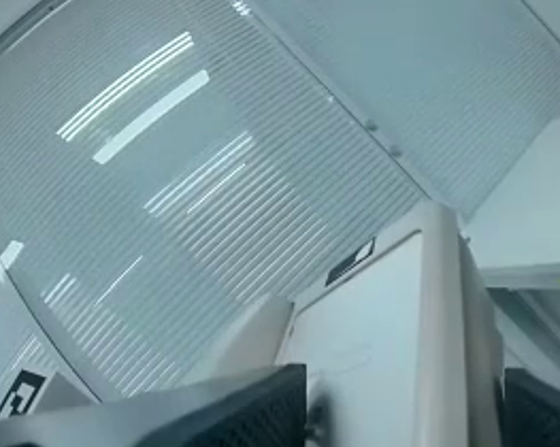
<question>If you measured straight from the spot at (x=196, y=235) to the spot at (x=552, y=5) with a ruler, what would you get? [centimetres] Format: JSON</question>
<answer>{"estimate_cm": 168.7}</answer>
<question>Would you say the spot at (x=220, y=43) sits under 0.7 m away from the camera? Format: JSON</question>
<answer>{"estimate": false}</answer>
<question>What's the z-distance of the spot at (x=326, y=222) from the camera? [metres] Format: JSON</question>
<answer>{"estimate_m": 0.893}</answer>
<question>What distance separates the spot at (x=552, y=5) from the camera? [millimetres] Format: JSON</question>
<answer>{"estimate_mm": 883}</answer>
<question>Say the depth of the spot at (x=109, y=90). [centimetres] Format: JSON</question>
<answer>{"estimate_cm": 98.2}</answer>
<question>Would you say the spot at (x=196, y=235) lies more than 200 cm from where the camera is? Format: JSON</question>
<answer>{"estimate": false}</answer>
